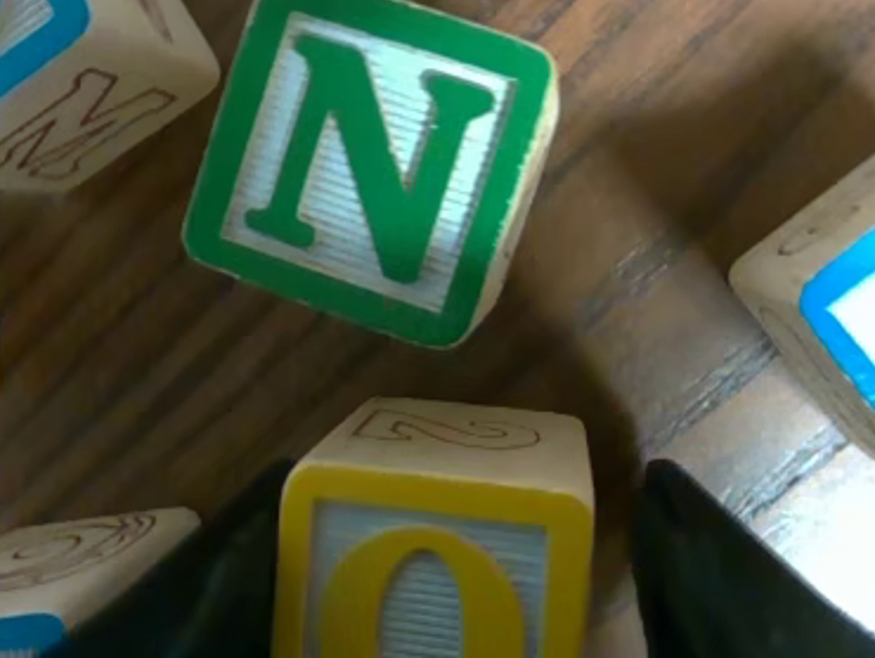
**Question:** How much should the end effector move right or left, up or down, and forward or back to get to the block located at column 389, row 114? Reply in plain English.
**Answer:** It's 6 mm left, 51 mm up and 2 mm back.

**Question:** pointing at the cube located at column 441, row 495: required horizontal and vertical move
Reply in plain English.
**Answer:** Needs 1 mm left and 20 mm up to point at the cube located at column 441, row 495.

